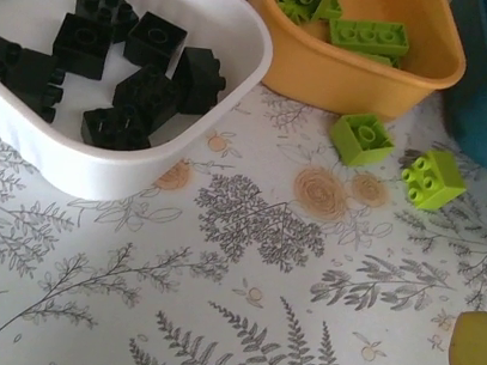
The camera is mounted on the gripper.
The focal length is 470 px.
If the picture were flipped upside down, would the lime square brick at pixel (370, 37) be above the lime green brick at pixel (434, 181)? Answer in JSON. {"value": "no"}
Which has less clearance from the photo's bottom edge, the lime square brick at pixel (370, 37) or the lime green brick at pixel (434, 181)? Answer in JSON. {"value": "the lime green brick"}
